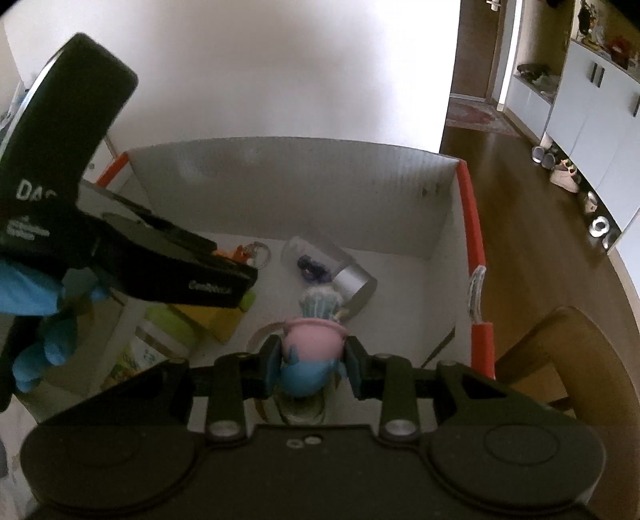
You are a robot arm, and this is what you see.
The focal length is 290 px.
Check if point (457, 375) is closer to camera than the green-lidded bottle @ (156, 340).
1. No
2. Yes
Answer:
2
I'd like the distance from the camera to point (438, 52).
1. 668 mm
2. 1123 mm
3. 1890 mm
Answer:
1
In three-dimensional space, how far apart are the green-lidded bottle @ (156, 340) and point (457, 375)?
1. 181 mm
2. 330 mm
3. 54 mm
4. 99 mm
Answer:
1
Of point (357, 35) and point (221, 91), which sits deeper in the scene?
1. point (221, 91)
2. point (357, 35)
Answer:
1
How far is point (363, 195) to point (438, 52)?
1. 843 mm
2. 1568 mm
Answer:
1
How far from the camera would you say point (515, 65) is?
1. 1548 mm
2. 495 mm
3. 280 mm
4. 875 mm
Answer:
1
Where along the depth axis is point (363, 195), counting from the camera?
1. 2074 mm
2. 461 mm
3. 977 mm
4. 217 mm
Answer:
4
